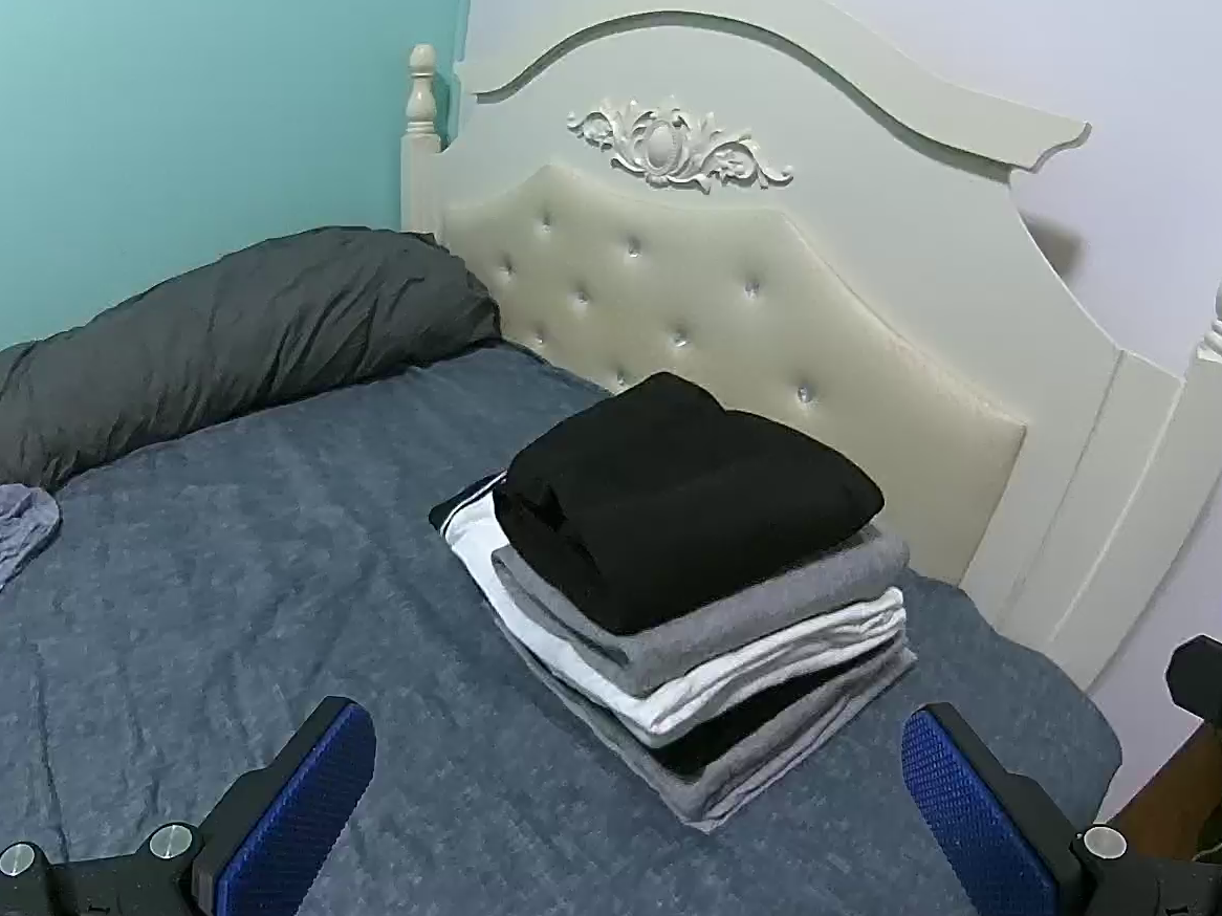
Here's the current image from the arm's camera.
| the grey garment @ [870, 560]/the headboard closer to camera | the grey garment |
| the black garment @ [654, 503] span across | 213 millimeters |
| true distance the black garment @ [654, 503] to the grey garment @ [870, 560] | 174 millimeters |
